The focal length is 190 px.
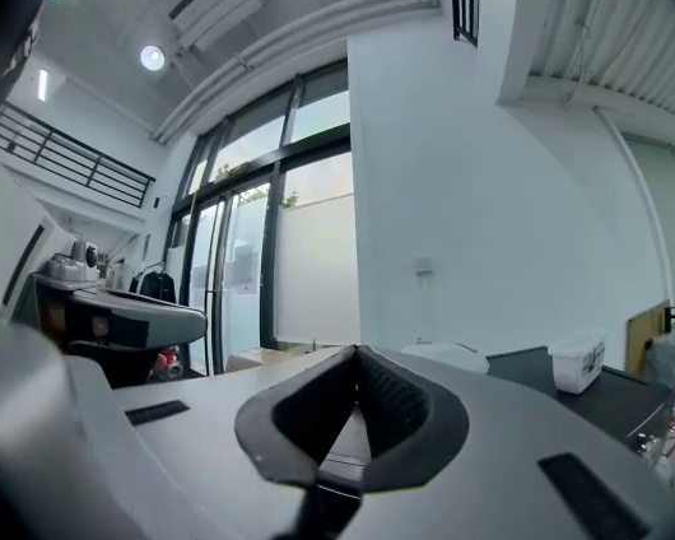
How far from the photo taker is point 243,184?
2.10m

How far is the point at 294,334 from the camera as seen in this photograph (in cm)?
158.1

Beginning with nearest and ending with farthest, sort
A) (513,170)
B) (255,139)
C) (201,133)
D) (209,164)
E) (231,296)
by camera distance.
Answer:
1. (513,170)
2. (231,296)
3. (255,139)
4. (209,164)
5. (201,133)

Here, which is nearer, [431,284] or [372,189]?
[431,284]

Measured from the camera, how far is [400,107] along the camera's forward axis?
1.12m

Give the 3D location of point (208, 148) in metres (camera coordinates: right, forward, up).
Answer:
(-2.493, 2.899, 2.204)

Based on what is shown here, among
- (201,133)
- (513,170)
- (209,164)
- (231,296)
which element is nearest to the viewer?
(513,170)

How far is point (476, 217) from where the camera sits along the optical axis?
34.05 inches

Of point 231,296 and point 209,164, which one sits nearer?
point 231,296

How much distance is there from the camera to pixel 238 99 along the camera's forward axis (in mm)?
2536

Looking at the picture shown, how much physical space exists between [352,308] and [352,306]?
0.02 meters

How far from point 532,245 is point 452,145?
2.547ft

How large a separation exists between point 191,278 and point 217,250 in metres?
0.66

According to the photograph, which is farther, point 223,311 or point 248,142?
point 248,142

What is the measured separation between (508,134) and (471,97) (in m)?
0.44

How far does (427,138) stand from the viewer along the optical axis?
1020 millimetres

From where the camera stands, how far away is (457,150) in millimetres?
932

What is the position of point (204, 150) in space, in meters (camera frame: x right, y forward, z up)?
(-2.625, 2.962, 2.206)

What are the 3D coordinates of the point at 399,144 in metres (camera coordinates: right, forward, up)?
(0.402, 1.093, 0.842)

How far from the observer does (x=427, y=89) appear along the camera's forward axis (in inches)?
41.26

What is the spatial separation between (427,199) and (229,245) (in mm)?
2014

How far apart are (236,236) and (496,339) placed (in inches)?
94.10

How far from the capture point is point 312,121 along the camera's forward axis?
1.89 meters
